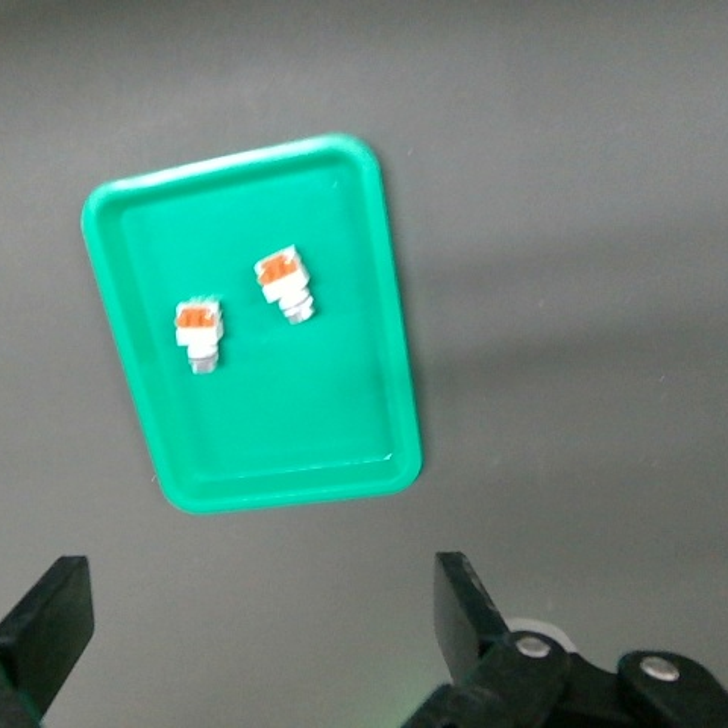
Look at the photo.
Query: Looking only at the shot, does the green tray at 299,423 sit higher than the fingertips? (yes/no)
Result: Yes.
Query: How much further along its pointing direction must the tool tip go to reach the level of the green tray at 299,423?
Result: About 16.7 in along the axis.
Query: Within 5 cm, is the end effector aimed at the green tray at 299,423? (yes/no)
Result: yes
